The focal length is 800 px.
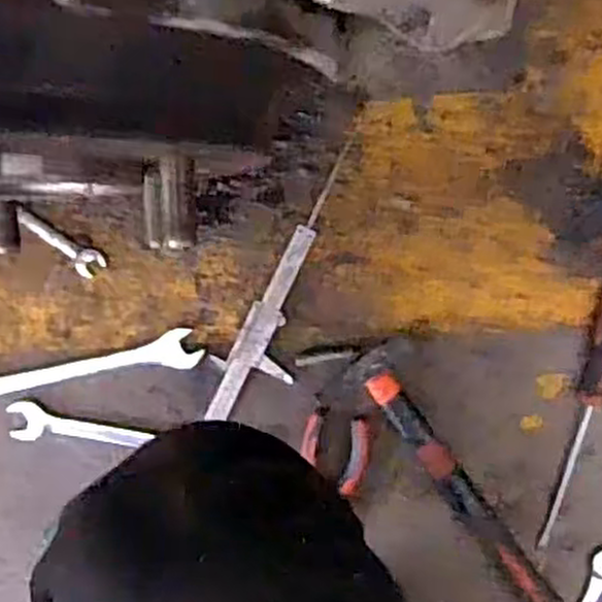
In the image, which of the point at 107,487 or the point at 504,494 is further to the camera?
the point at 504,494

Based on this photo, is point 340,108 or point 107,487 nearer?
point 107,487

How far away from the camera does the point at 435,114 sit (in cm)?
66.2

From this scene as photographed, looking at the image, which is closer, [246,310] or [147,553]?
[147,553]

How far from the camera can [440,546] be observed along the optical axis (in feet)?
2.212

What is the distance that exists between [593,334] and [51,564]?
49.2cm

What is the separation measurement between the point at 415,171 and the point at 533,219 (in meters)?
0.107

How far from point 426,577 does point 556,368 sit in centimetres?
21.4

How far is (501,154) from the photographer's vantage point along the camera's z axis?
2.177ft

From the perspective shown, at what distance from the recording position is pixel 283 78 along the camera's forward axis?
655mm

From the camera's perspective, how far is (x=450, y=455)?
678 millimetres

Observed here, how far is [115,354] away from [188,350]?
6.1 cm

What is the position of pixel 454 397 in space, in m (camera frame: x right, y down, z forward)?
(0.132, 0.083, 0.678)

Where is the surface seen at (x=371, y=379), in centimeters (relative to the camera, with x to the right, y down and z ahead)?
(6.0, 6.7, 67.2)

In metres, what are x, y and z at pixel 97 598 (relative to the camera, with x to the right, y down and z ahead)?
(-0.087, 0.127, 0.342)

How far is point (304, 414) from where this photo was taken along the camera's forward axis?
67.1 centimetres

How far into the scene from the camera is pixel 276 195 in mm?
672

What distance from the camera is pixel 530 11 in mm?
643

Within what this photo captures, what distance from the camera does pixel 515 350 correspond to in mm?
677

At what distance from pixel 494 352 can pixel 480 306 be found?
41 mm

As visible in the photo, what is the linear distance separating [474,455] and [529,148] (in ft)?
0.866
